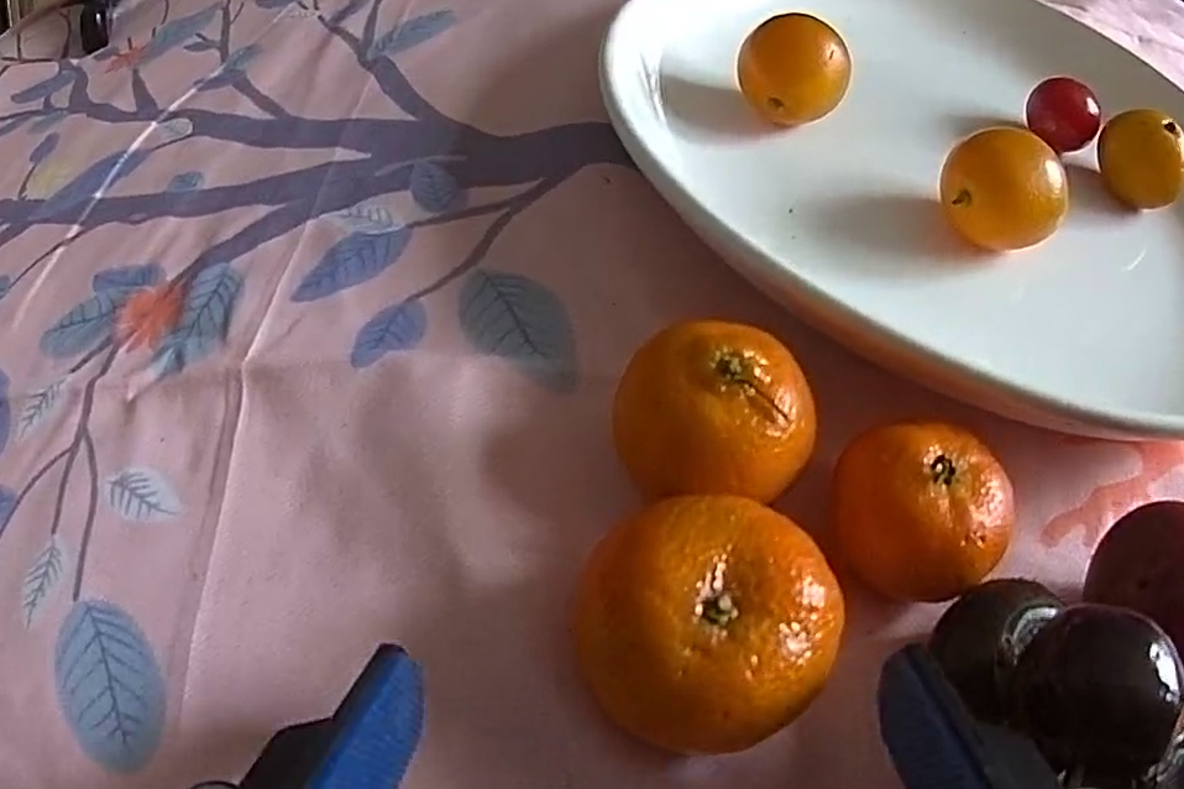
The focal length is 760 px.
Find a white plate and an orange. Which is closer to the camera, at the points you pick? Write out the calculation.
White plate: pixel (1138, 324), depth ≈ 19.4 cm
Orange: pixel (706, 620), depth ≈ 11.3 cm
Depths: 11.3 < 19.4
Answer: orange
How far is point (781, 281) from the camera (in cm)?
15.3
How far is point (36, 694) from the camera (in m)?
0.12
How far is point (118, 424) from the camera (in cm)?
16.1
